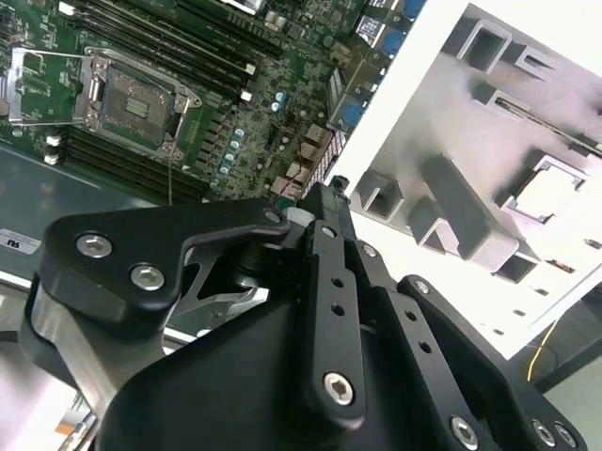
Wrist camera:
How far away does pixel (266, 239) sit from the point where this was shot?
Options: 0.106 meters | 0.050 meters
0.106 meters
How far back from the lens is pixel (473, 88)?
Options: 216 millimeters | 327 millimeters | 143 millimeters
327 millimeters
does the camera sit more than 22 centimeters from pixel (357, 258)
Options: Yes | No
No
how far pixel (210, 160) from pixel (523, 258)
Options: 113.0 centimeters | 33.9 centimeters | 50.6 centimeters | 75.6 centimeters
33.9 centimeters
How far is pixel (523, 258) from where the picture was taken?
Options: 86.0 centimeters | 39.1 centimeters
39.1 centimeters
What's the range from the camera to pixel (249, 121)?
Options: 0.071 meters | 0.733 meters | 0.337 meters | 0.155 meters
0.337 meters
